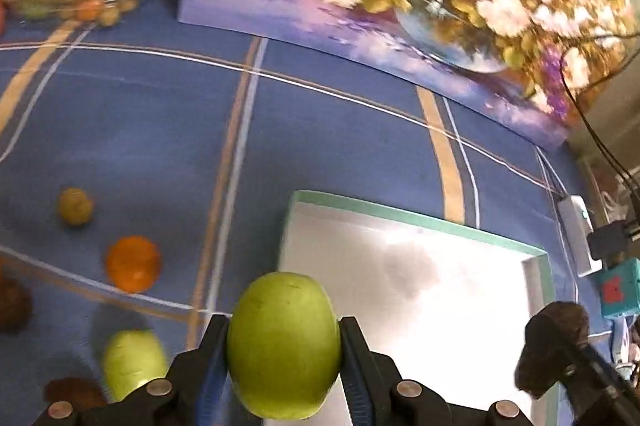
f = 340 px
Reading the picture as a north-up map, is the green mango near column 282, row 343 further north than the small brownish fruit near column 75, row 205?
no
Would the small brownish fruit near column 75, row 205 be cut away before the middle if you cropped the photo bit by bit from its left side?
yes
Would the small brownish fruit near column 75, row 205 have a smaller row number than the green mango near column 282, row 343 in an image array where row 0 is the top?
yes
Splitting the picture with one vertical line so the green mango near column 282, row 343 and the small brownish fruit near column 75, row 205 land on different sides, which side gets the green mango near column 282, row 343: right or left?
right
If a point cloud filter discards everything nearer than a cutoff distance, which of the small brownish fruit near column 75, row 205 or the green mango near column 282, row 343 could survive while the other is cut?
the small brownish fruit
